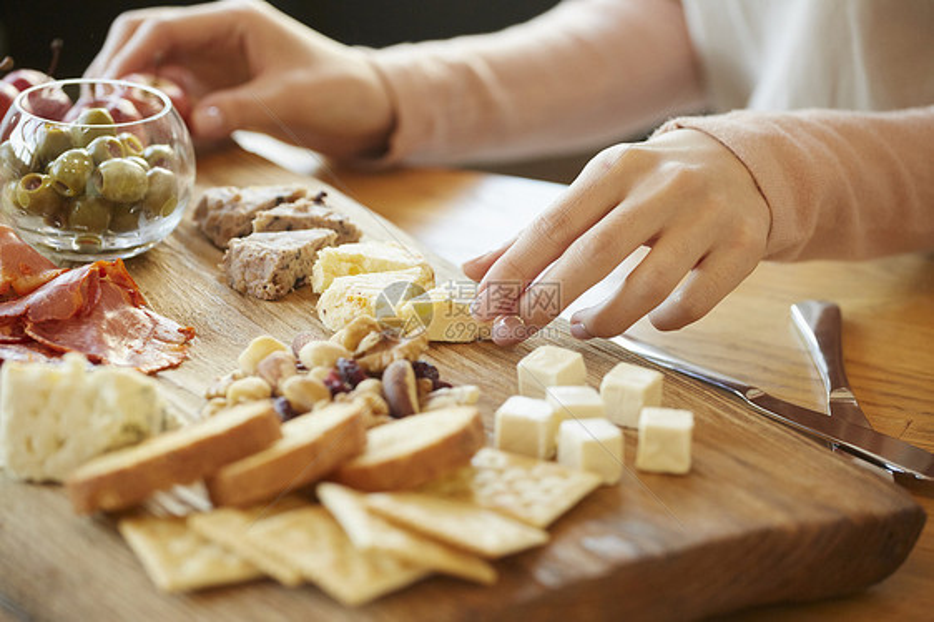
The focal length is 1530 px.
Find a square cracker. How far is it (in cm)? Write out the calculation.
Position in the image: (331, 556)
Edges: (256, 524), (404, 586)
Size in the image = √((404 − 256)² + (586 − 524)²) = 160 px
True size ≈ 4.6 cm
Distance = focal length × true size ÷ size in the image = 1530 × 4.6 ÷ 160 = 44.0 cm
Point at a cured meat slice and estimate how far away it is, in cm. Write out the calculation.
Position in the image: (117, 333)
Edges: (30, 323), (186, 341)
Size in the image = √((186 − 30)² + (341 − 323)²) = 157 px
True size ≈ 5.9 cm
Distance = focal length × true size ÷ size in the image = 1530 × 5.9 ÷ 157 = 57.5 cm
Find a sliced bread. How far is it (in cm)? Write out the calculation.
Position in the image: (172, 458)
Edges: (70, 498), (278, 418)
Size in the image = √((278 − 70)² + (498 − 418)²) = 223 px
True size ≈ 6.7 cm
Distance = focal length × true size ÷ size in the image = 1530 × 6.7 ÷ 223 = 46.0 cm
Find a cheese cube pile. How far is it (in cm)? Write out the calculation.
Position in the image: (592, 416)
Edges: (509, 398), (690, 439)
Size in the image = √((690 − 509)² + (439 − 398)²) = 186 px
True size ≈ 6.1 cm
Distance = focal length × true size ÷ size in the image = 1530 × 6.1 ÷ 186 = 50.2 cm
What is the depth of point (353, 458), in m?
0.478
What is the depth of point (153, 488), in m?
0.461
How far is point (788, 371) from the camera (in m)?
0.607
